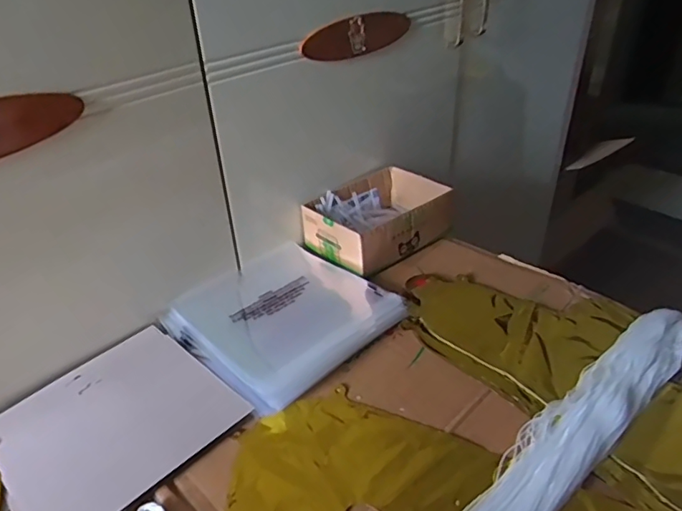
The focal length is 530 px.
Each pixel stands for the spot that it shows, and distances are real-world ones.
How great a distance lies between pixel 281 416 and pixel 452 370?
0.609 ft

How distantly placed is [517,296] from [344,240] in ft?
0.770

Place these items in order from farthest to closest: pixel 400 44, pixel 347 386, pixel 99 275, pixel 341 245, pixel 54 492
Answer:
1. pixel 400 44
2. pixel 341 245
3. pixel 99 275
4. pixel 347 386
5. pixel 54 492

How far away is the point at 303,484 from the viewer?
0.451 metres

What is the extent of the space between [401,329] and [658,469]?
28.0 centimetres

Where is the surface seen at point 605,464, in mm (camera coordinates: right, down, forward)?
(236, 186, 471)

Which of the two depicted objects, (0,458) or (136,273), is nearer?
(0,458)

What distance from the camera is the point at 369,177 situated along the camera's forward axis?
32.60 inches

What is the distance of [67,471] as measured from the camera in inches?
18.48

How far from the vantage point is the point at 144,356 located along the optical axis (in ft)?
1.932

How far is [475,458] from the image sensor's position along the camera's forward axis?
47.6cm

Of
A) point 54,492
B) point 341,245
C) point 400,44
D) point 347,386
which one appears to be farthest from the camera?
point 400,44

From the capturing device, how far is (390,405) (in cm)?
52.7

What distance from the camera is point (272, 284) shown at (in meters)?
0.730

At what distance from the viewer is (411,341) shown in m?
0.604

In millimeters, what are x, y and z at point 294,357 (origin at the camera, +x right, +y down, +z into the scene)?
(-51, 112, 577)

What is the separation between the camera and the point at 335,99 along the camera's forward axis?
2.944ft

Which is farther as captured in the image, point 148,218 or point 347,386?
point 148,218

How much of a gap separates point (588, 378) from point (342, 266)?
0.324 m

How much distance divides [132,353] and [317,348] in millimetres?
211

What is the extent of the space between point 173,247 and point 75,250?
0.360 feet

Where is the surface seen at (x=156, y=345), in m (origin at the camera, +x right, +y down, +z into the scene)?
(-0.212, 0.103, 0.602)

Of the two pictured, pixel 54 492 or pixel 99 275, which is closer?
pixel 54 492
